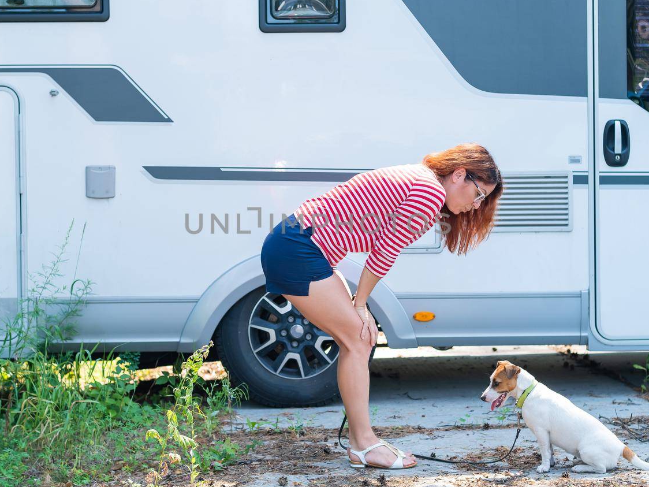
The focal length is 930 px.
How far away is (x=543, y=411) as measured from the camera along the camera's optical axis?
12.6ft

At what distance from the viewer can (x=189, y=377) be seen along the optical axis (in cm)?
426

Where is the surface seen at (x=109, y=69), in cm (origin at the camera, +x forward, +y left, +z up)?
(488, 114, 92)

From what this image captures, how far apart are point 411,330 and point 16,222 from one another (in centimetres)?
218

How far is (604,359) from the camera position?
6.49 m

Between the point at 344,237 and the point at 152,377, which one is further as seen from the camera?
the point at 152,377

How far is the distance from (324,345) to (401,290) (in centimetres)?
53

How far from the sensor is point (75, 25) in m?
4.85

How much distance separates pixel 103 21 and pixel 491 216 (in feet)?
7.70

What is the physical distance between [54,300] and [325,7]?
211 cm

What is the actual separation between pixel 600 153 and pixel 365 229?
1834 millimetres

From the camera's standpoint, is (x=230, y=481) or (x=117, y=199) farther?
(x=117, y=199)

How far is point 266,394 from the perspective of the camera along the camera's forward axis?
515 centimetres

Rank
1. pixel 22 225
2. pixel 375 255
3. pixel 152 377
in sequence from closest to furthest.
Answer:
pixel 375 255 → pixel 22 225 → pixel 152 377

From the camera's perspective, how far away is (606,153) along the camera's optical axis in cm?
504

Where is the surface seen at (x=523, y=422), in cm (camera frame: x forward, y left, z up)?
(491, -104, -94)

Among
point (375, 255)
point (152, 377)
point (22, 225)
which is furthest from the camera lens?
point (152, 377)

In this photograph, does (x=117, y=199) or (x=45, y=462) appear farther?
(x=117, y=199)

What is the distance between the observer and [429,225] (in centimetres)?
377

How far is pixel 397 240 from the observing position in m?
3.76

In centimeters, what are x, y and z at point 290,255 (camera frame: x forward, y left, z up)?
(384, 14, -5)

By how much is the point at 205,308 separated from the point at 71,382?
78 centimetres

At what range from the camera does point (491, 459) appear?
4192 mm
